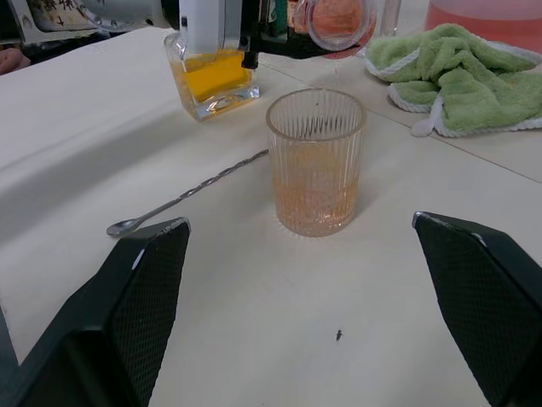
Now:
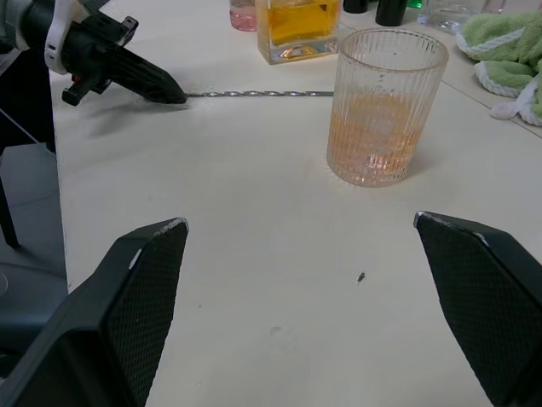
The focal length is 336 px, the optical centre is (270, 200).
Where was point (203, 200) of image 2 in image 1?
hidden
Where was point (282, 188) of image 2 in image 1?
[243, 258]
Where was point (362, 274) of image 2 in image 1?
[339, 331]
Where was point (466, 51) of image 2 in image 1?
[376, 74]
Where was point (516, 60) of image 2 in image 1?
[420, 78]
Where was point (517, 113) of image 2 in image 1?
[433, 129]
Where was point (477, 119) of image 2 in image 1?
[401, 140]
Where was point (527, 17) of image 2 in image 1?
[418, 40]
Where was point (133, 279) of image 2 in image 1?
on the gripper
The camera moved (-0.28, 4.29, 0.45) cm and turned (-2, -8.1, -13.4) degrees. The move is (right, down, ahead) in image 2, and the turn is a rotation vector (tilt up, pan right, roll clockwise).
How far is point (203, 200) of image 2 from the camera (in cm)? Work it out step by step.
Same point in image 1: hidden, so can't triangulate
Depth by eye ≈ 24.9 cm
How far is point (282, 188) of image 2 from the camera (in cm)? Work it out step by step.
Same point in image 1: (243, 258)
Lens distortion: small
With the camera's turn undone = (243, 258) rotated by (2, 8.1, 13.4) degrees = (279, 244)
Shift in y = 244 − 188 = 56 px
Pixels from centre = 244 − 200 = 44 px
Depth = (focal length × move down − pixels from centre × move ahead) / shift = (336 × 4.29 − 44 × 0.45) / 56 = (1441.44 − 19.8) / 56 = 1421.64 / 56 = 25.4 cm
